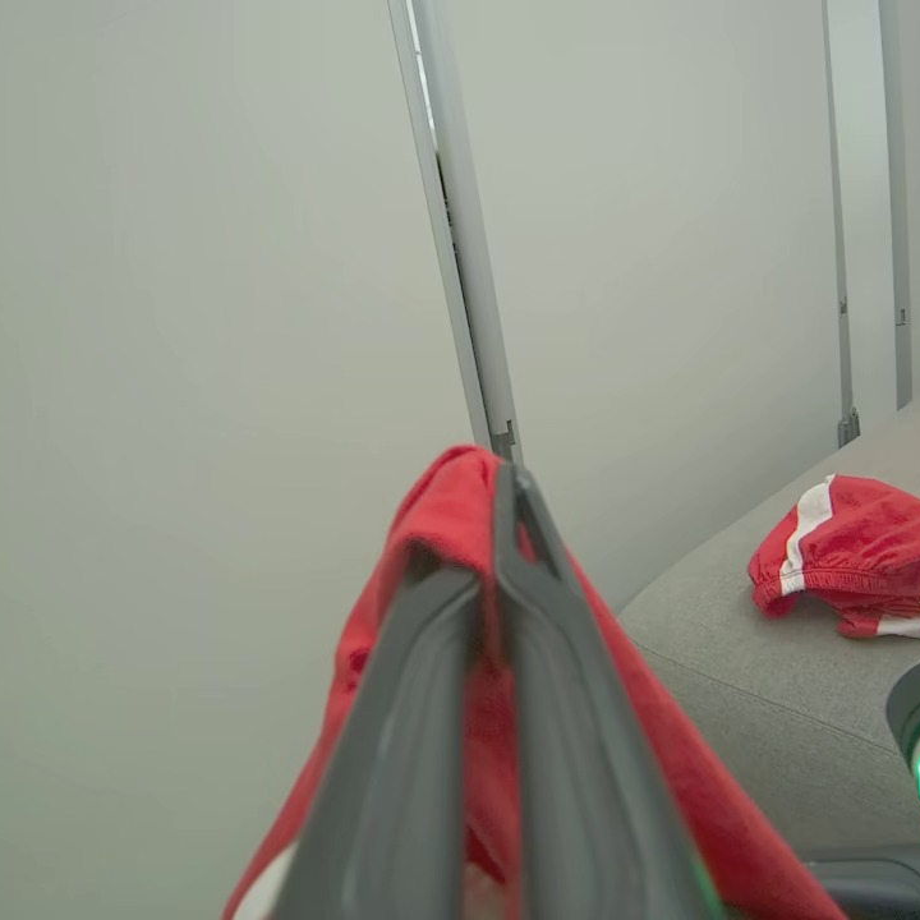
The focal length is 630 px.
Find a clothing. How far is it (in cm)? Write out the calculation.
Position in the image: (870, 547)
Edge pixels: (869, 637), (907, 493)
Size in pixels = sqrt((907 - 869)**2 + (637 - 493)**2) = 149 px
True size ~ 12.3 cm
Distance from the camera = focal length * true size / size in pixels = 630 * 12.3 / 149 = 52.0 cm
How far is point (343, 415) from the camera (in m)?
0.68
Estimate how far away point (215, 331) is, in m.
0.59
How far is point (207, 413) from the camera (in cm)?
58.8
